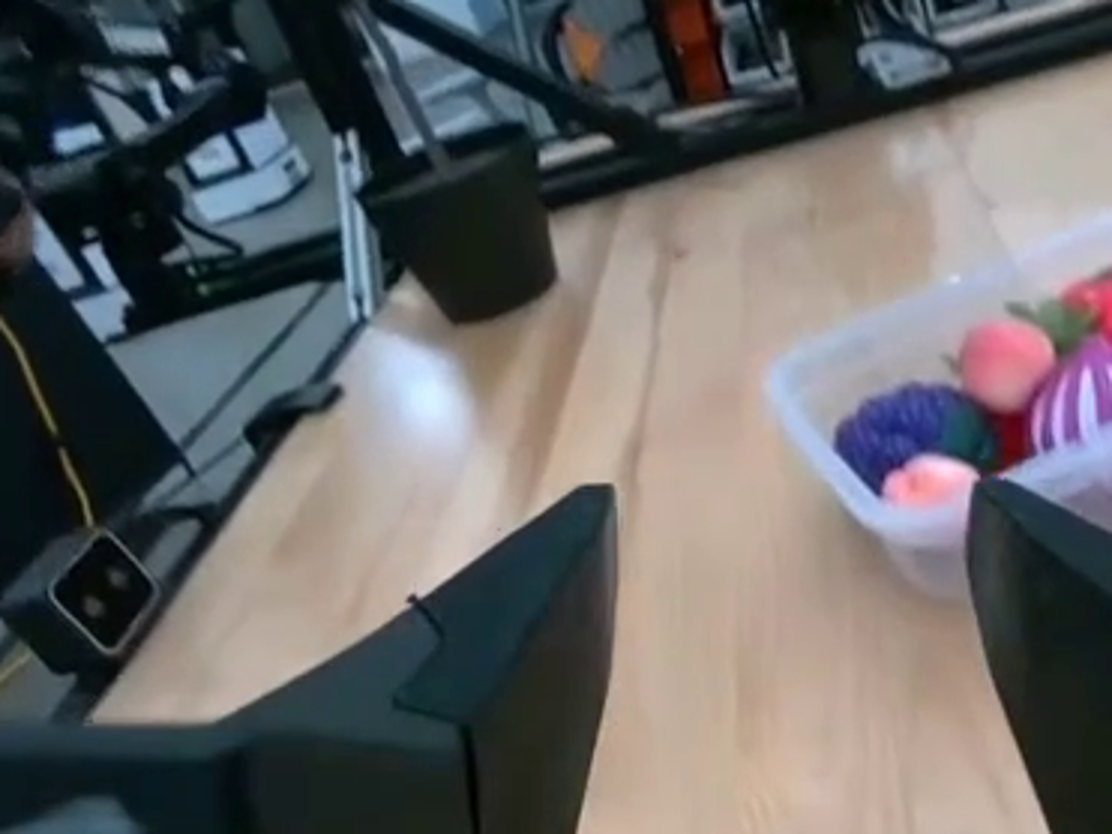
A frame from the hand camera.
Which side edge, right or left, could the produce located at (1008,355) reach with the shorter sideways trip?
right
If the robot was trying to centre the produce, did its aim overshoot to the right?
no
